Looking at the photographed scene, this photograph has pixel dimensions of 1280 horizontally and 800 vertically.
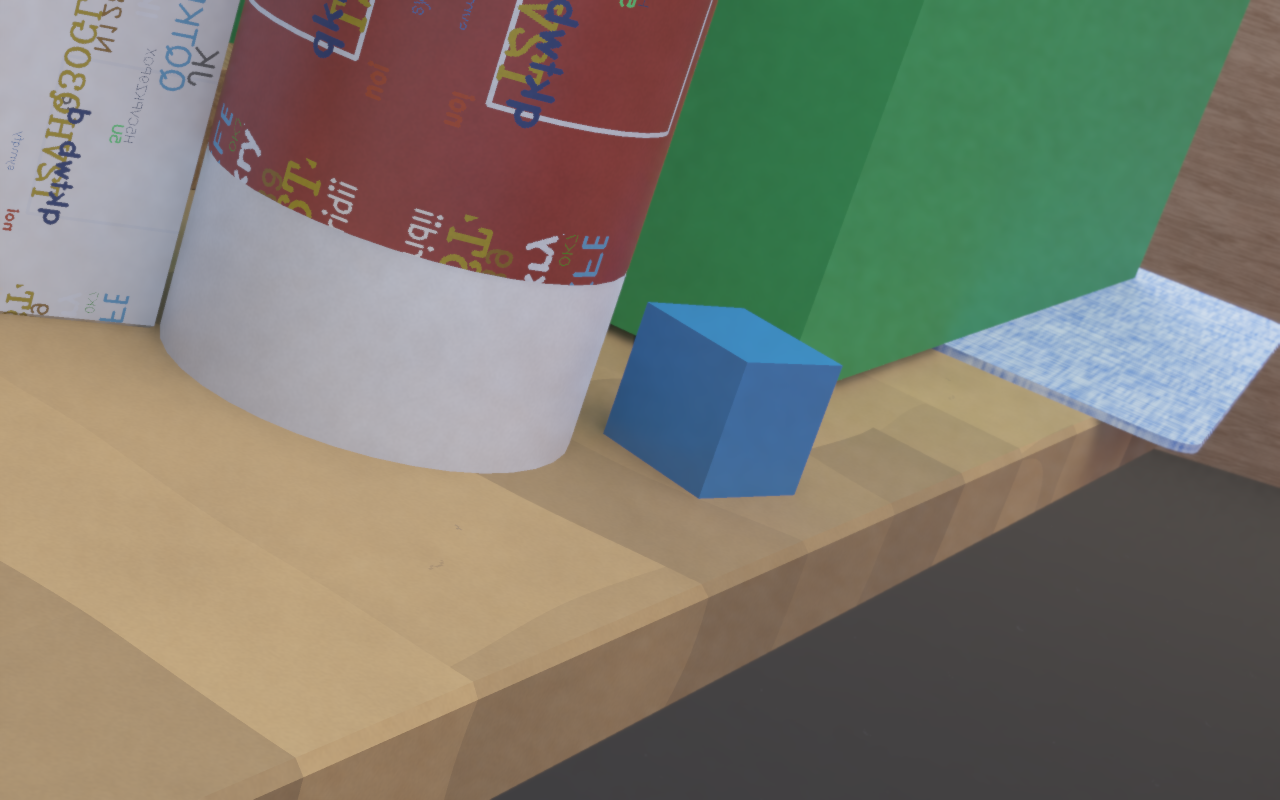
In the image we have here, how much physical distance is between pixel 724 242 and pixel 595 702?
17.5cm

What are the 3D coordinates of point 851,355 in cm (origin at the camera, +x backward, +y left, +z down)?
(-52.9, -5.6, -1.2)

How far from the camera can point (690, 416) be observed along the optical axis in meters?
0.415

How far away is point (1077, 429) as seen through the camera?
1.901 ft

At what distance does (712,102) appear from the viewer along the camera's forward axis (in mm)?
487

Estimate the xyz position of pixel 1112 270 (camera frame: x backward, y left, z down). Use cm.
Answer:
(-79.4, -18.9, -5.2)

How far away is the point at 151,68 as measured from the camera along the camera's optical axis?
1.242ft

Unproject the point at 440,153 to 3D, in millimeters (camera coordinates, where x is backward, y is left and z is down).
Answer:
(-358, 36, -44)

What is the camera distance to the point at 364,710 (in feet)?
0.929

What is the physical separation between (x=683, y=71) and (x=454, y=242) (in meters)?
0.057

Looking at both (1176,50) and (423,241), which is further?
(1176,50)

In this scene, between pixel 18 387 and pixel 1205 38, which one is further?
pixel 1205 38

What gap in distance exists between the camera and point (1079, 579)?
329.3cm

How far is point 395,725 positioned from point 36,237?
147mm

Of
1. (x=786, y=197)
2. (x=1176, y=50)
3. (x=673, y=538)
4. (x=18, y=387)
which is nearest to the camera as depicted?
(x=18, y=387)

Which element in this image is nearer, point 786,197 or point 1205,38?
point 786,197

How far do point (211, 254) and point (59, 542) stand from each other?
93mm

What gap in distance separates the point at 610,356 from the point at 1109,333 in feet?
0.924

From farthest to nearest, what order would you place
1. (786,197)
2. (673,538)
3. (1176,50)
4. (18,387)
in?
(1176,50), (786,197), (673,538), (18,387)

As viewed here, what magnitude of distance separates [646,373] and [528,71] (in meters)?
0.089

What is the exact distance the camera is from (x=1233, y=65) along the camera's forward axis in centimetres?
406.3

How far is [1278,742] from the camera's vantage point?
2.881 meters

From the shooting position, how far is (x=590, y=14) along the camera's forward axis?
0.355m
